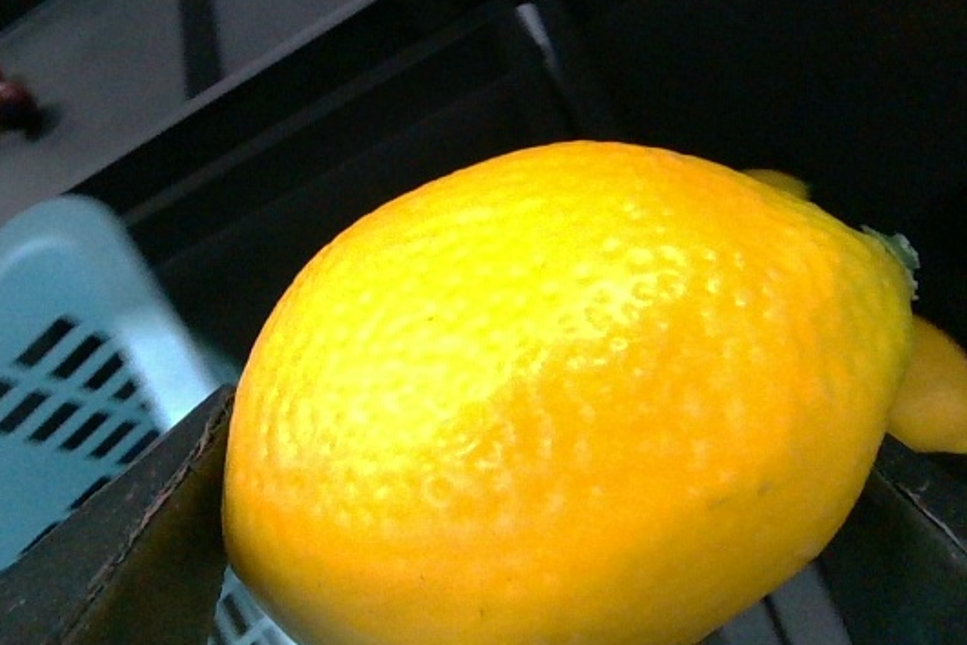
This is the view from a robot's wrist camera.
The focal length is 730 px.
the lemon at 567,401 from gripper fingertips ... 38 millimetres
